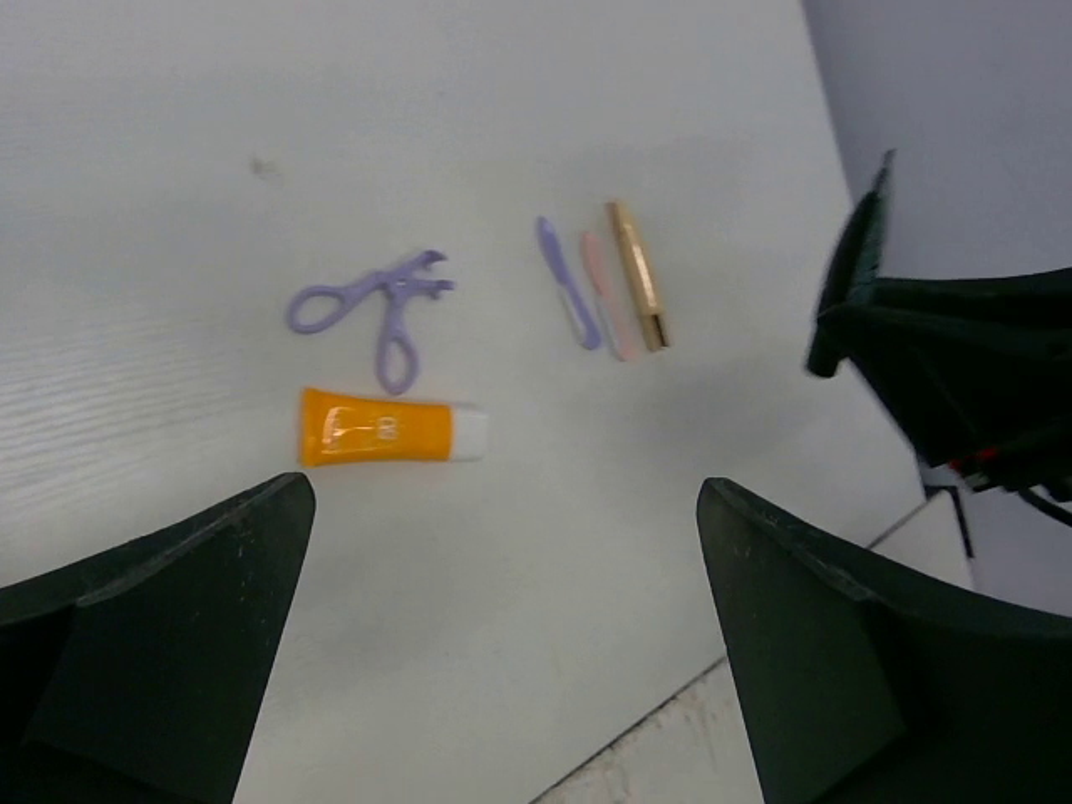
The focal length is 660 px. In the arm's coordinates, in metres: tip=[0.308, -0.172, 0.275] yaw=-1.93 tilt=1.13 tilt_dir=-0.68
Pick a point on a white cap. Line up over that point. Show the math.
White cap: at (466, 419)
Where the gripper would land: (263, 498)
Offset right in the image ≈ 0.117 m
Offset up in the image ≈ 0.052 m
Image right, in the arm's axes = (cos(yaw), sin(yaw)) = (cos(-1.93), sin(-1.93)) = (-0.352, -0.936)
Image up, in the arm's axes = (-sin(yaw), cos(yaw)) = (0.936, -0.352)
Move = offset right × image right + offset up × image up = 0.117 × (-0.352, -0.936) + 0.052 × (0.936, -0.352) = (0.007, -0.128) m
Target = tip + move = (0.308, -0.172) + (0.007, -0.128) = (0.315, -0.300) m
Length of the move = √(0.007² + (-0.128)²) = 0.128 m
Lined up before the move (within 0.02 m)? 0.128 ≥ 0.02, so no
